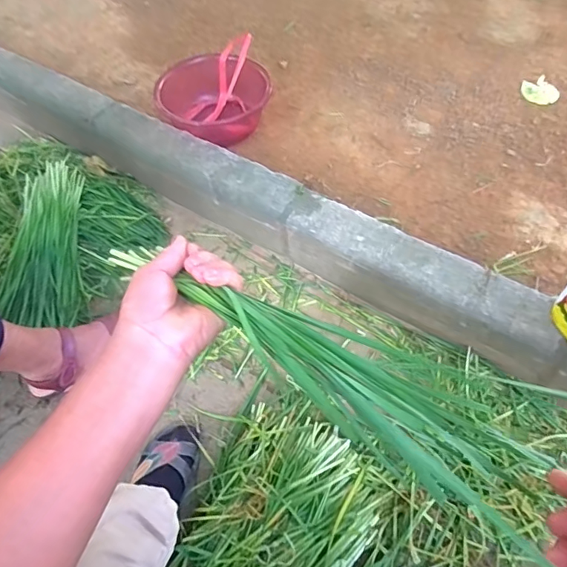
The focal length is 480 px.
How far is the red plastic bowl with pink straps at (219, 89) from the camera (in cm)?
109.4
